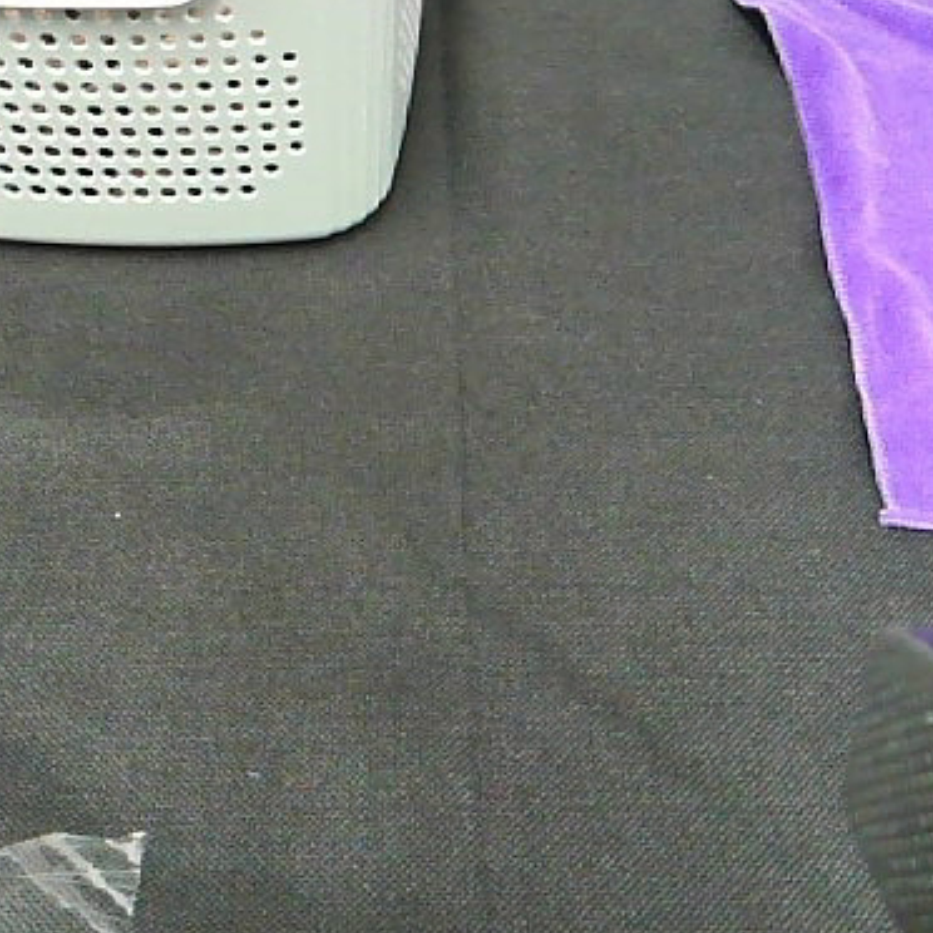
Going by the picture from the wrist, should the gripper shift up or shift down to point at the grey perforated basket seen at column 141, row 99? up
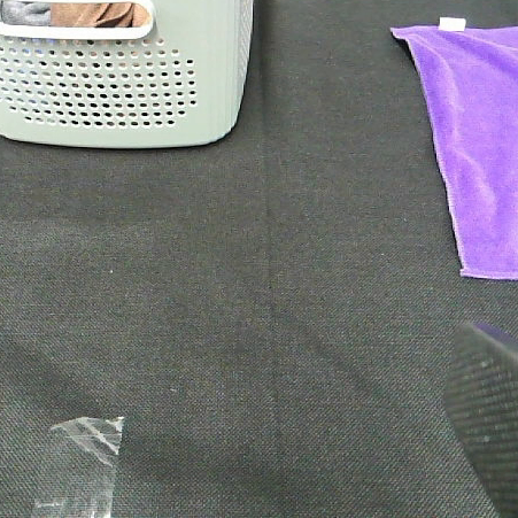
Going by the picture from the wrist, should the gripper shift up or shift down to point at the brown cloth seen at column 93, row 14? up
